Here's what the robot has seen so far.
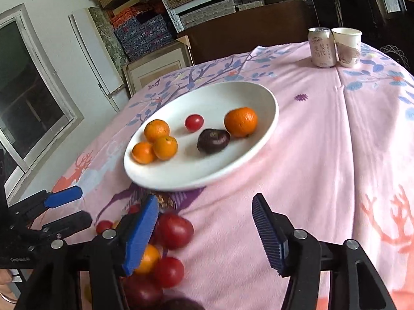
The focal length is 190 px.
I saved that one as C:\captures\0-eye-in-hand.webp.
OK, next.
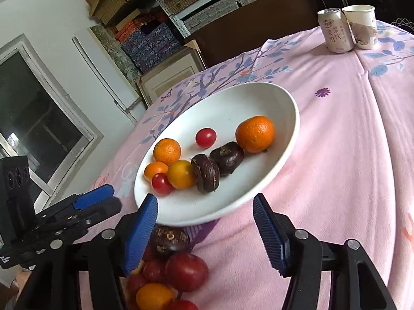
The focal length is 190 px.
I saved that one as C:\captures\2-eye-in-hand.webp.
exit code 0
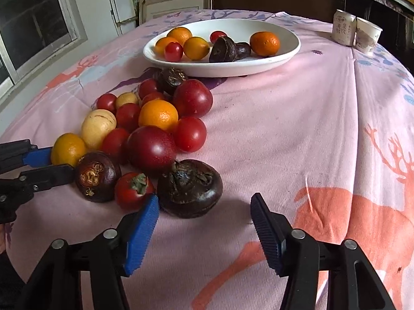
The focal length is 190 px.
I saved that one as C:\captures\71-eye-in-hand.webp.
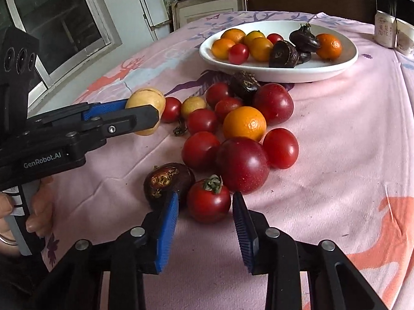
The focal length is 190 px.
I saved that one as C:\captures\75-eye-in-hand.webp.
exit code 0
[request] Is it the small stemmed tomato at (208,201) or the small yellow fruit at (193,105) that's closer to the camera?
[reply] The small stemmed tomato
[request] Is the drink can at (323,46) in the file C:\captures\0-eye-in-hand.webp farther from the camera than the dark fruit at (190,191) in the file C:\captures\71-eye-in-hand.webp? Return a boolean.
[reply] True
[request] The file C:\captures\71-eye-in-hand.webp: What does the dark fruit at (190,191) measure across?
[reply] 0.043 meters
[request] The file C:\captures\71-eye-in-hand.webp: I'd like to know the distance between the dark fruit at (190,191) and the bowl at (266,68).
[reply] 0.179 meters
